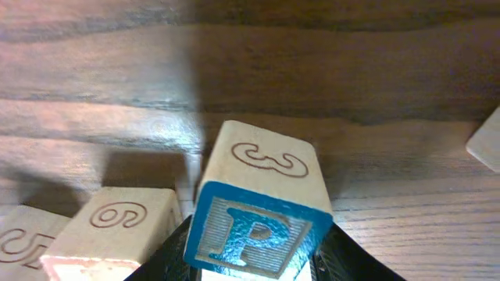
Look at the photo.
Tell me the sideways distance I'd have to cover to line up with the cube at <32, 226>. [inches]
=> 3.3 in to the left
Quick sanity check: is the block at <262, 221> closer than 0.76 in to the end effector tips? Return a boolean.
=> false
